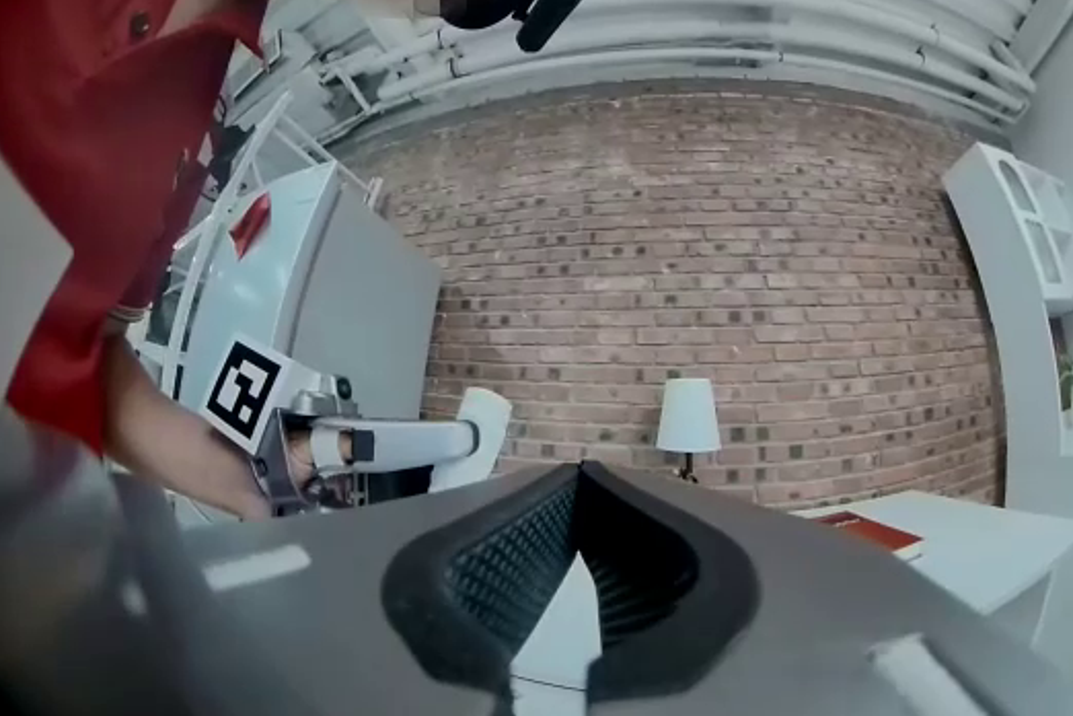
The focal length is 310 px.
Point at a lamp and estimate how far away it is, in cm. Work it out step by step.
Pixel: (687, 428)
Edges: (660, 430), (718, 430)
Apparent span = 718 - 660 = 58 px
True span ≈ 14.1 cm
Depth = focal length · true span / apparent span = 310 · 14.1 / 58 = 75.4 cm
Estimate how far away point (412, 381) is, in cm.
90.8
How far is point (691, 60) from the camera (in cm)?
126.4
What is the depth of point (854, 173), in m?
0.980
